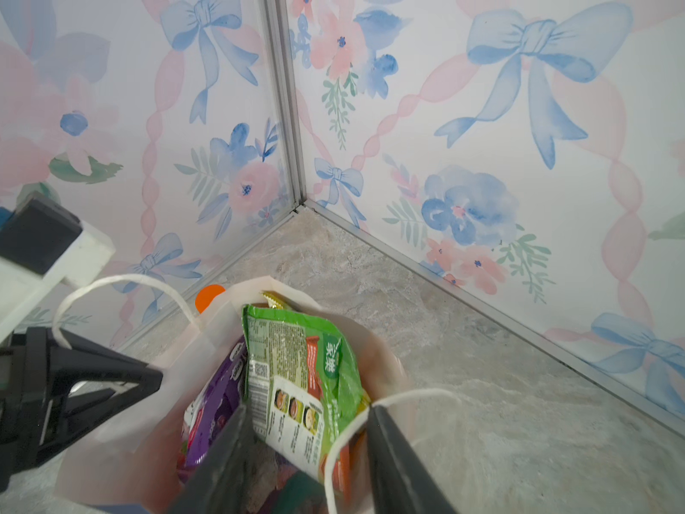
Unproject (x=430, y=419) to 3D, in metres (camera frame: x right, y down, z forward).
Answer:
(0.126, 0.224, 0.439)

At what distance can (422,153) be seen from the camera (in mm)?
497

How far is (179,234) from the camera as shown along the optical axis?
553 mm

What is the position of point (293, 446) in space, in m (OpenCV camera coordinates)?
(-0.042, 0.146, 0.234)

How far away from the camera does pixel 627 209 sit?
376mm

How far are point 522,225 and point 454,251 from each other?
0.12 m

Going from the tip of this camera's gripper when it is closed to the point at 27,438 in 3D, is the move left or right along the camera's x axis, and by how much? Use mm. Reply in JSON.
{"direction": "left", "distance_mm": 158}

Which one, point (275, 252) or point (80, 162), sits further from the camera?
point (275, 252)

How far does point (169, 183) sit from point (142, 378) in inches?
15.56

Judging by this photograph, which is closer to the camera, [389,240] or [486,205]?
[486,205]

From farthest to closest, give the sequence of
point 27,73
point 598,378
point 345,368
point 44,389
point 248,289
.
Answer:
point 598,378 → point 27,73 → point 248,289 → point 345,368 → point 44,389

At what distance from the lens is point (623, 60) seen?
1.026ft

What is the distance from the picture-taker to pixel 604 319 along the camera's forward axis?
1.520 feet

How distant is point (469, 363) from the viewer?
49.3 centimetres

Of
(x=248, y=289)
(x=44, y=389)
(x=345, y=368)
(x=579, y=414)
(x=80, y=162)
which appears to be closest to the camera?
(x=44, y=389)

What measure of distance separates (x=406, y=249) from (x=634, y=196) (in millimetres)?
343

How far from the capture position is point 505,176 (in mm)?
438

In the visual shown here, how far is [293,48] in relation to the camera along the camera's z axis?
0.54 meters

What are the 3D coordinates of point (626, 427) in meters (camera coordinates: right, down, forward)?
(0.387, 0.219, 0.445)

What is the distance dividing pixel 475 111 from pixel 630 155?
16.8 centimetres

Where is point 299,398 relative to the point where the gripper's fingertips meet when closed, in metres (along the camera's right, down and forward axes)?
(-0.025, 0.059, 0.142)

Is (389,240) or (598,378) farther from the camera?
(389,240)

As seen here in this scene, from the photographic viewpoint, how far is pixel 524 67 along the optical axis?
0.36m

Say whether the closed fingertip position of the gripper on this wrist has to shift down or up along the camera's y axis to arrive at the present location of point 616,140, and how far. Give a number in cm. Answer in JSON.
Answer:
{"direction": "up", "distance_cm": 16.8}

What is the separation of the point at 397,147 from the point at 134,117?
424 mm

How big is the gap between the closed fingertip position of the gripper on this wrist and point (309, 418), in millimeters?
153

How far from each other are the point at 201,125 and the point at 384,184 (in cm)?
35.7
